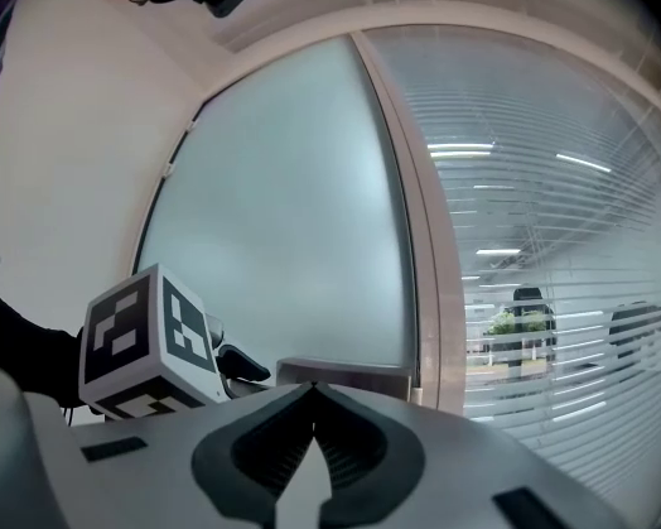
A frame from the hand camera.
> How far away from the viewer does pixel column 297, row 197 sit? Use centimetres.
38 centimetres
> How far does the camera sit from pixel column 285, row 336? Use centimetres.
29 centimetres
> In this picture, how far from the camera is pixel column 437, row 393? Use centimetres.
18 centimetres
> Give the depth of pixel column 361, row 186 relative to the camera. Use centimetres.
34 centimetres
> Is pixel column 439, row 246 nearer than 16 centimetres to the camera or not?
no
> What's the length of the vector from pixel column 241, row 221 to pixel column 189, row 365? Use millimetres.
383 millimetres
